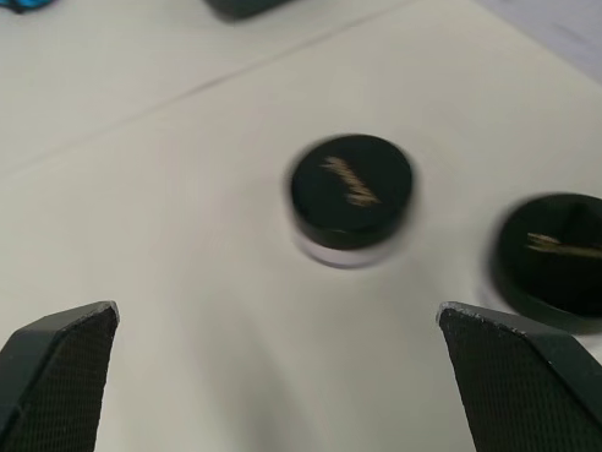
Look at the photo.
### How wide does the hand have to open to take the compact at <351, 184>?
A gripper closing on the compact at <351, 184> needs an opening of about 4.5 centimetres.

### Find the depth of the compact at <351, 184>.
The distance between the lens and the compact at <351, 184> is 19.0 centimetres.

